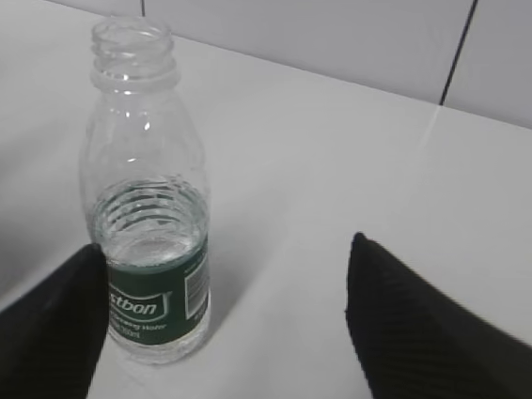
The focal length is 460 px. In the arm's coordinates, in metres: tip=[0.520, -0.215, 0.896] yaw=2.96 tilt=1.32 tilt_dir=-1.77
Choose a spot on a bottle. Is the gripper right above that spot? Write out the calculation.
Bottle: pixel (148, 249)
Where the gripper would land: below the picture
Error right in the picture ~ -0.029 m
Error up in the picture ~ 0.054 m
Picture right, in the arm's axes = (cos(yaw), sin(yaw)) = (cos(2.96), sin(2.96)) = (-0.984, 0.181)
Picture up, in the arm's axes = (-sin(yaw), cos(yaw)) = (-0.181, -0.984)
Move = error right * picture right + error up * picture up = -0.029 * (-0.984, 0.181) + 0.054 * (-0.181, -0.984) = (0.019, -0.058) m
New position = tip + move = (0.520, -0.215) + (0.019, -0.058) = (0.539, -0.273) m
Distance to move = sqrt(0.019**2 + (-0.058)**2) = 0.061 m
Lined up (within 0.02 m)? 0.061 >= 0.02, so no
